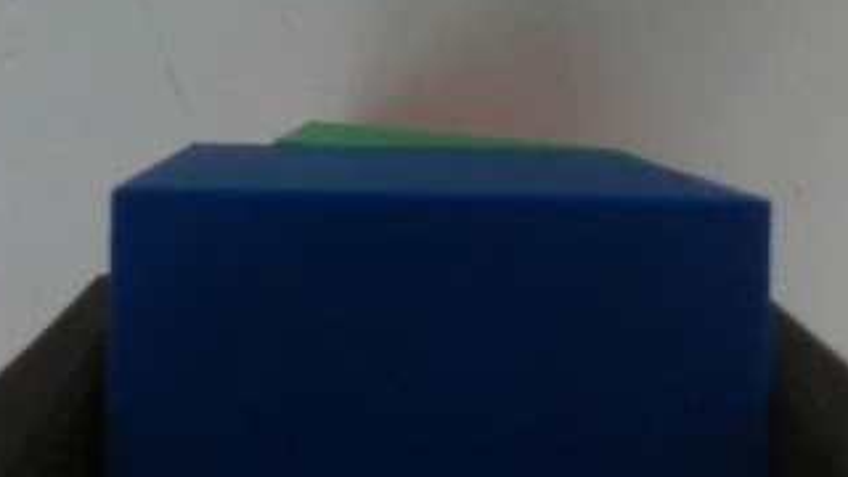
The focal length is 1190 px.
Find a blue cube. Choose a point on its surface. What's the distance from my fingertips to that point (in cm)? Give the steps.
Where the fingertips would meet: pixel (400, 392), depth ≈ 11.9 cm
Blue cube: pixel (441, 332), depth ≈ 9.0 cm
Forward = object depth − fingertip depth = 9.0 − 11.9 = -2.9 cm
Right of the fingertips ≈ 0.1 cm
Down from the fingertips ≈ -1.2 cm
Straight-line distance = √(forward² + right² + down²) = √((-2.9)² + 0.1² + (-1.2)²) = 3.1 cm
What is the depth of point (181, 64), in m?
0.237
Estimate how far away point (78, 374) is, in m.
0.097
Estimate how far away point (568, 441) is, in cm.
9.0
